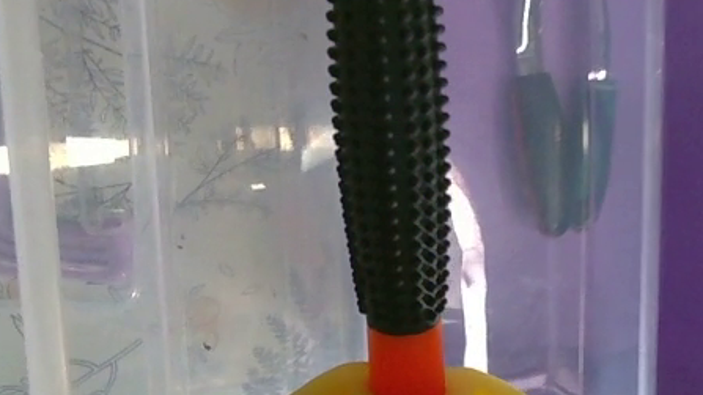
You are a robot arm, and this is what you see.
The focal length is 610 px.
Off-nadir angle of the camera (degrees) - 16 deg
